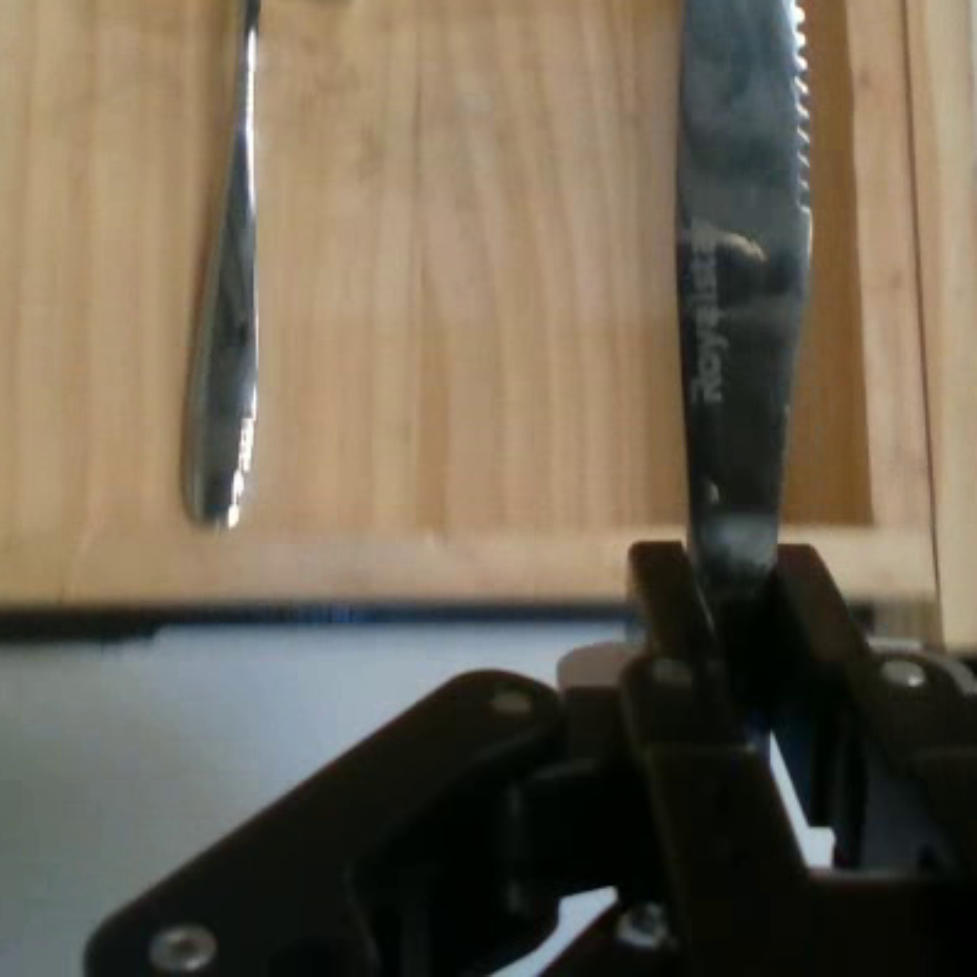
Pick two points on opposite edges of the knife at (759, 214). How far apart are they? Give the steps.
Physical size ~ 1.4 cm
Edges: (677, 214), (808, 214)
Size in the image = 808 - 677 = 131 px
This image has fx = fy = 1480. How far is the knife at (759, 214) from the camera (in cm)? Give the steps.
Distance = focal length * physical size / size in the image = 1480 * 1.4 / 131 = 15.8 cm
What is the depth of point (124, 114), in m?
0.444
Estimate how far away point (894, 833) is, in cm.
12.4
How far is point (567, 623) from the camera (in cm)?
45.6
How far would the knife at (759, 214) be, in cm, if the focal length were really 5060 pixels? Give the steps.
Distance = focal length * physical size / size in the image = 5060 * 1.4 / 131 = 54.1 cm
